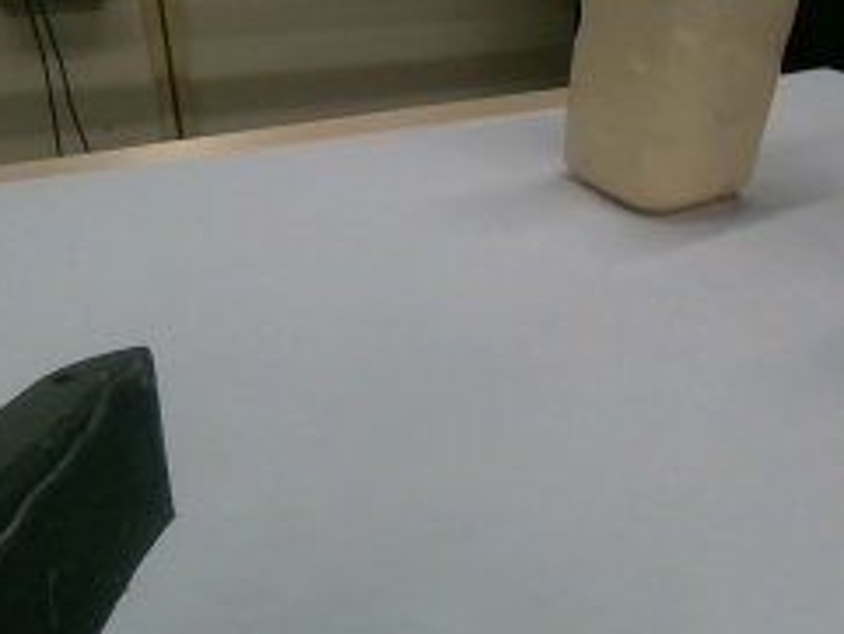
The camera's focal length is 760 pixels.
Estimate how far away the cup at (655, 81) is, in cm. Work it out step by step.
Actual span ≈ 9.6 cm
Edge pixels: (571, 66), (767, 102)
Apparent span = √((767 - 571)² + (102 - 66)²) = 199 px
Distance from the camera = focal length · actual span / apparent span = 760 · 9.6 / 199 = 36.7 cm
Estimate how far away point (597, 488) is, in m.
0.220
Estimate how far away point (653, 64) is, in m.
0.343
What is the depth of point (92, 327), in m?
0.280
